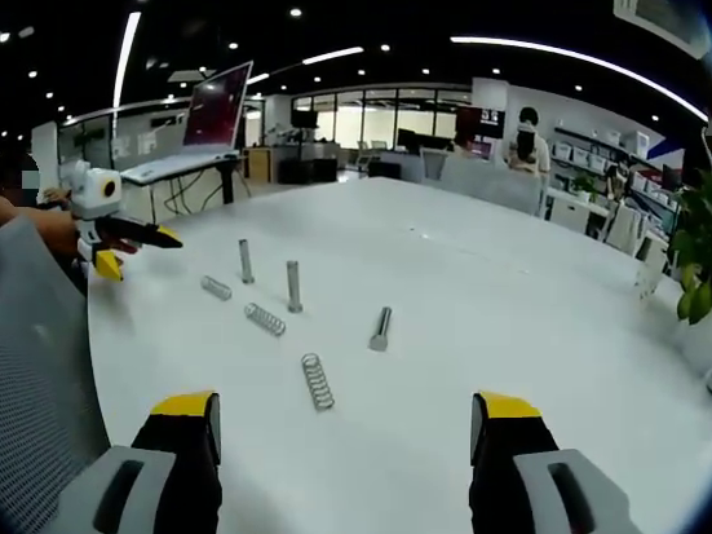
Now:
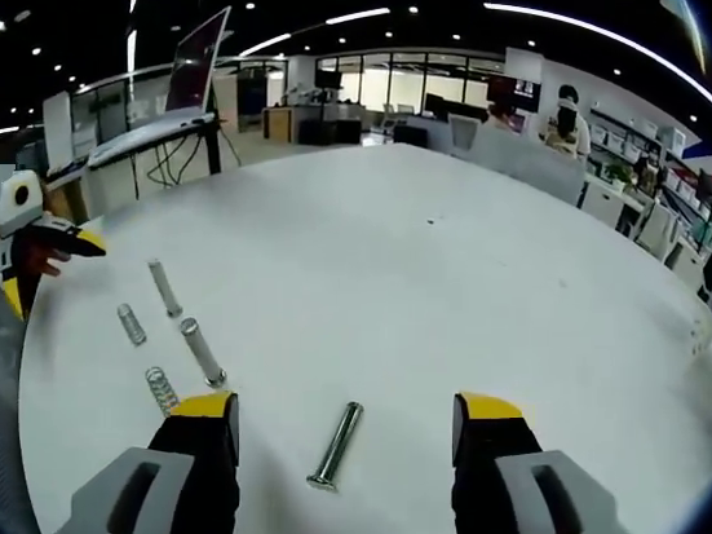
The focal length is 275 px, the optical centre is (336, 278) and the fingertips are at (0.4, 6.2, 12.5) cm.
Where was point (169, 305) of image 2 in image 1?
[245, 275]
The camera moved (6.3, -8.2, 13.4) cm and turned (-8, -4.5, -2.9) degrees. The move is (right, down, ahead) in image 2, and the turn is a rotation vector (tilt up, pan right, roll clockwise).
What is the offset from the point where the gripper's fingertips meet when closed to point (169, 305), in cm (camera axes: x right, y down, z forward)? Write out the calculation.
Match in image 1: (245, 275)
Lens distortion: too large to triangulate
Depth by eye ≈ 21.5 cm
Right of the camera ≈ -15.0 cm
Down from the camera ≈ 2.5 cm
From the fingertips = (right, down, depth) − fingertips = (-15.0, 2.5, 21.5) − (0.4, 6.2, 12.5) = (-15.4, -3.7, 9.0) cm
Between the fingers? no
